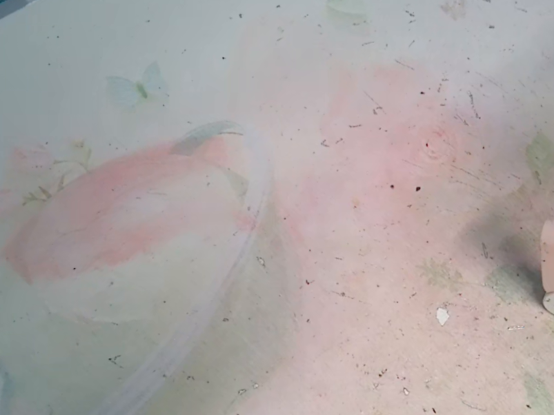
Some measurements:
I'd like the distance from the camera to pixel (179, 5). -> ~0.471 m
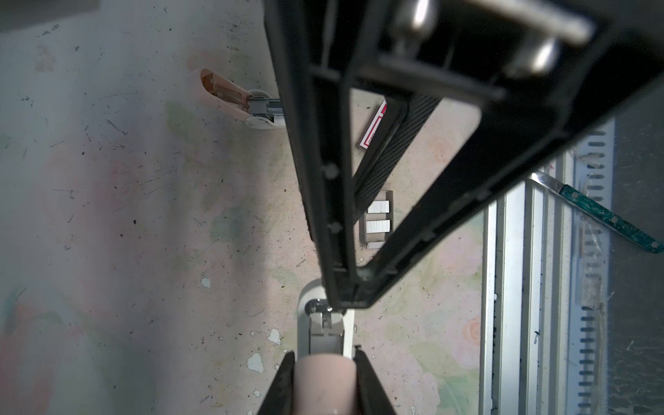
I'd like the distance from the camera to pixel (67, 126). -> ~0.259 m
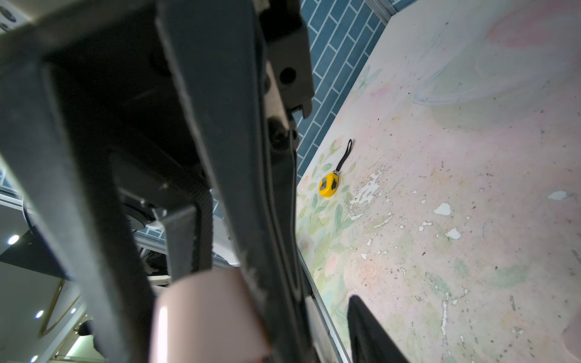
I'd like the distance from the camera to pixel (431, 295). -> ~0.255 m
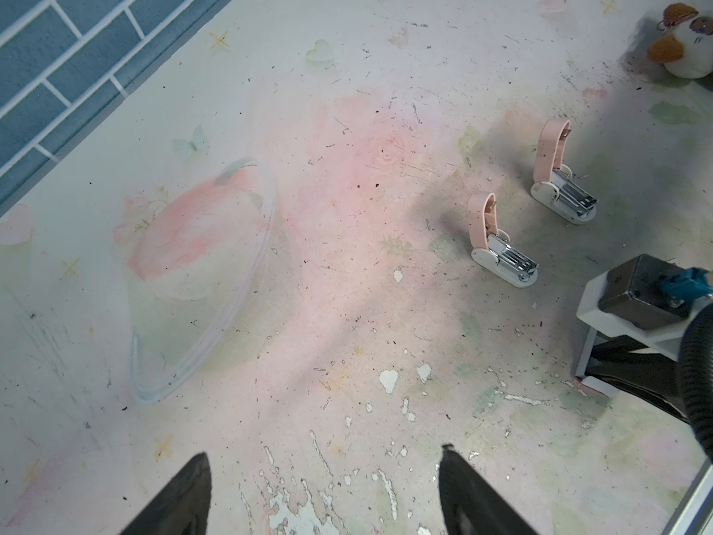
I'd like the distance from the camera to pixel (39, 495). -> ~0.246 m
